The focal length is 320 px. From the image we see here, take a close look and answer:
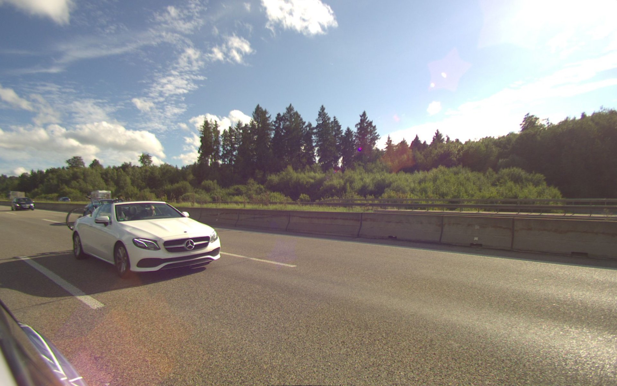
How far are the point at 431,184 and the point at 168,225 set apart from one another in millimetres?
63799

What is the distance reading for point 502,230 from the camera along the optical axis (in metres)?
8.41

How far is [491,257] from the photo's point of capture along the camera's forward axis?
756cm

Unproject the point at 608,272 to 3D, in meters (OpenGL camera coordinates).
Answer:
(5.82, -1.49, -6.11)

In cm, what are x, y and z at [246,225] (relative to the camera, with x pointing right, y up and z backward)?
(-271, -157, -1518)

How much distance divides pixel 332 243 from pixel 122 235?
19.6ft

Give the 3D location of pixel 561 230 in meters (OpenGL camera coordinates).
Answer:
(6.16, -0.90, -7.66)

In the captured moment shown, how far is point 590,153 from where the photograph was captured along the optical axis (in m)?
66.9

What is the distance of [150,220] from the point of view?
314 inches

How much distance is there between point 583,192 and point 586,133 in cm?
1253

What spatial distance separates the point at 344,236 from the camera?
1144 centimetres

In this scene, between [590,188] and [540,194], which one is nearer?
[540,194]

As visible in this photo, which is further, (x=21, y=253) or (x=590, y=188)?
(x=590, y=188)

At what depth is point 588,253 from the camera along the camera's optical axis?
7.20 m

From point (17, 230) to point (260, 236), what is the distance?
12834mm

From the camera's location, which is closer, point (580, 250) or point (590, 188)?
point (580, 250)

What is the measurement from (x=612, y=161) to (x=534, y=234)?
81246mm

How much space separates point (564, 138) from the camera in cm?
7812

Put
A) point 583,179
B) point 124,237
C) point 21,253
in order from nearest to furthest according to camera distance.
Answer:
point 124,237 < point 21,253 < point 583,179

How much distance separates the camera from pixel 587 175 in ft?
225

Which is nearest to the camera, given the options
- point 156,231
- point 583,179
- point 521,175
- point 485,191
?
point 156,231

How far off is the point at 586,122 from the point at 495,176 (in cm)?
2068

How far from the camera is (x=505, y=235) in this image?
8.39 m
